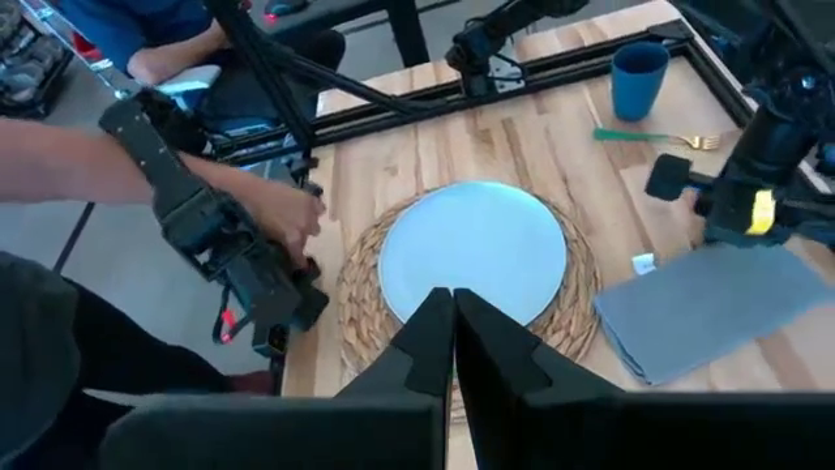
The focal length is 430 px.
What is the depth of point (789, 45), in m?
0.346
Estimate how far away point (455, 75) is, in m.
0.898
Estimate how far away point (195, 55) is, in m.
1.436
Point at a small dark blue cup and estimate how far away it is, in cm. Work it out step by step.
Position in the image: (642, 58)
Endpoints: (641, 42), (641, 119)
Apparent size = 119 - 42 = 77 px
Actual size: about 11.6 cm
Distance from the camera = focal length * actual size / apparent size = 430 * 11.6 / 77 = 64.8 cm
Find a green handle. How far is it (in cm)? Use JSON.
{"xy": [604, 135], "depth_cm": 70.1}
